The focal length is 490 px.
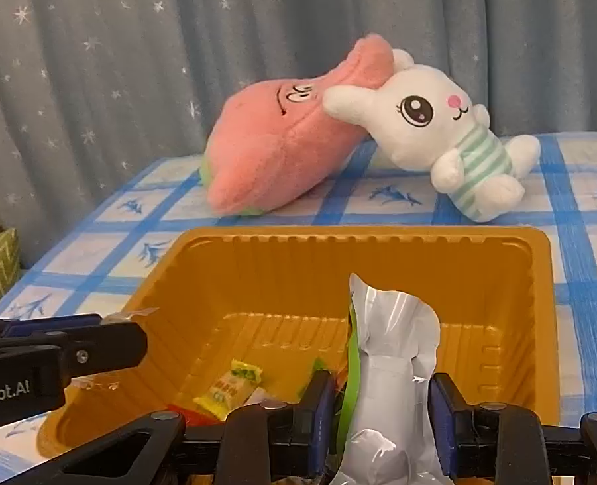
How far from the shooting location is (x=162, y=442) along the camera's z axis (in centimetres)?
8.0

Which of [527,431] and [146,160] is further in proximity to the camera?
[146,160]

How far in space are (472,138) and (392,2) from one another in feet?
0.827

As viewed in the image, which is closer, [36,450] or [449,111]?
[36,450]

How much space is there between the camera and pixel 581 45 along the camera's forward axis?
19.72 inches

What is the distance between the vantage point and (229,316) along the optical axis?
1.289 ft

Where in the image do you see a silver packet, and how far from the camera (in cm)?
[393, 377], 13.1 cm

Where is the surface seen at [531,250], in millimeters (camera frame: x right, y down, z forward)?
(138, 4, 272)

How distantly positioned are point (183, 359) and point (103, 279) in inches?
7.81

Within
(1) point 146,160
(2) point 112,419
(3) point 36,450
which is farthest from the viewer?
(1) point 146,160

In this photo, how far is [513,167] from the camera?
0.420 meters

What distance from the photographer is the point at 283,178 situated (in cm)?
47.6

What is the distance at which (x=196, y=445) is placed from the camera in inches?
3.40

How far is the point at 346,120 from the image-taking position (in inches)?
16.78

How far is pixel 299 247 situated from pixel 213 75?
493mm

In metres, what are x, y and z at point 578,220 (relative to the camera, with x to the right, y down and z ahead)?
(0.253, -0.022, 0.399)

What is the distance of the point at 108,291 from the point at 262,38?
43.4 cm

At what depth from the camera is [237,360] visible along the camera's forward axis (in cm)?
35.1
